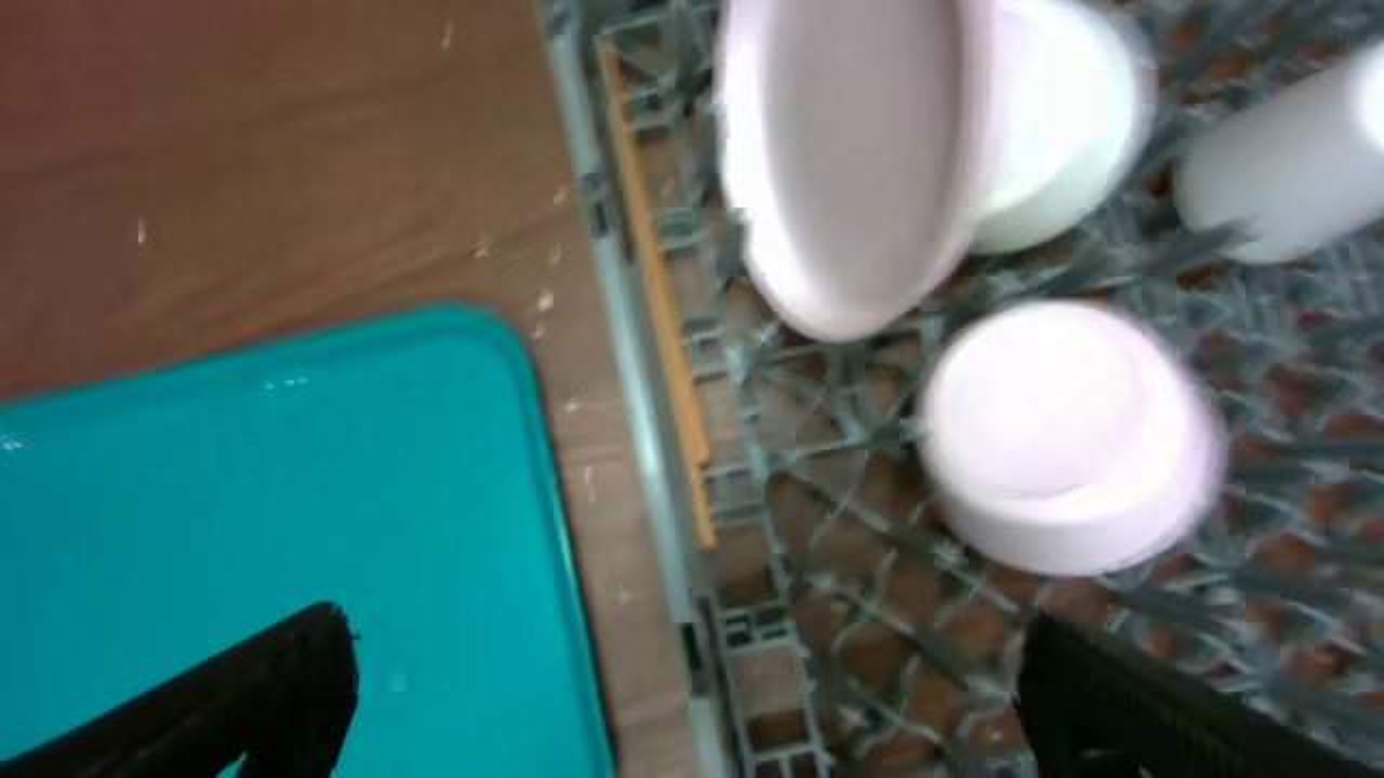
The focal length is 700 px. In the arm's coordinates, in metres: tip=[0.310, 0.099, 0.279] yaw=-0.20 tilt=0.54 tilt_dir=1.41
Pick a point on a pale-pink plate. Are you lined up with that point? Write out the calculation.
Pale-pink plate: pixel (850, 158)
Where the gripper would land: (698, 515)
Gap right in the image ≈ 0.062 m
Gap up in the image ≈ 0.149 m
Image right, in the arm's axes = (cos(yaw), sin(yaw)) = (cos(-0.20), sin(-0.20)) = (0.980, -0.199)
Image up, in the arm's axes = (-sin(yaw), cos(yaw)) = (0.199, 0.980)
Move = gap right · image right + gap up · image up = 0.062 · (0.980, -0.199) + 0.149 · (0.199, 0.980) = (0.090, 0.134) m
Target = tip + move = (0.310, 0.099) + (0.090, 0.134) = (0.400, 0.233) m
Distance to move = √(0.090² + 0.134²) = 0.161 m
Lined up (within 0.02 m)? 0.161 ≥ 0.02, so no
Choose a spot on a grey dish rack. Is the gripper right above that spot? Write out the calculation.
Grey dish rack: pixel (868, 606)
Where the gripper would land: (698, 515)
Gap right in the image ≈ 0.086 m
Gap up in the image ≈ -0.047 m
Image right, in the arm's axes = (cos(yaw), sin(yaw)) = (cos(-0.20), sin(-0.20)) = (0.980, -0.199)
Image up, in the arm's axes = (-sin(yaw), cos(yaw)) = (0.199, 0.980)
Move = gap right · image right + gap up · image up = 0.086 · (0.980, -0.199) + (-0.047) · (0.199, 0.980) = (0.075, -0.063) m
Target = tip + move = (0.310, 0.099) + (0.075, -0.063) = (0.385, 0.036) m
Distance to move = √(0.075² + (-0.063)²) = 0.098 m
Lined up (within 0.02 m)? 0.098 ≥ 0.02, so no
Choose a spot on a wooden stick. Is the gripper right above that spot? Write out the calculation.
Wooden stick: pixel (658, 325)
Where the gripper would land: (698, 515)
Gap right in the image ≈ -0.021 m
Gap up in the image ≈ 0.096 m
Image right, in the arm's axes = (cos(yaw), sin(yaw)) = (cos(-0.20), sin(-0.20)) = (0.980, -0.199)
Image up, in the arm's axes = (-sin(yaw), cos(yaw)) = (0.199, 0.980)
Move = gap right · image right + gap up · image up = -0.021 · (0.980, -0.199) + 0.096 · (0.199, 0.980) = (-0.001, 0.098) m
Target = tip + move = (0.310, 0.099) + (-0.001, 0.098) = (0.309, 0.197) m
Distance to move = √((-0.001)² + 0.098²) = 0.098 m
Lined up (within 0.02 m)? 0.098 ≥ 0.02, so no
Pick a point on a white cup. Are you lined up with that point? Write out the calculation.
White cup: pixel (1298, 150)
Where the gripper would land: (698, 515)
Gap right in the image ≈ 0.247 m
Gap up in the image ≈ 0.155 m
Image right, in the arm's axes = (cos(yaw), sin(yaw)) = (cos(-0.20), sin(-0.20)) = (0.980, -0.199)
Image up, in the arm's axes = (-sin(yaw), cos(yaw)) = (0.199, 0.980)
Move = gap right · image right + gap up · image up = 0.247 · (0.980, -0.199) + 0.155 · (0.199, 0.980) = (0.273, 0.103) m
Target = tip + move = (0.310, 0.099) + (0.273, 0.103) = (0.583, 0.202) m
Distance to move = √(0.273² + 0.103²) = 0.292 m
Lined up (within 0.02 m)? 0.292 ≥ 0.02, so no
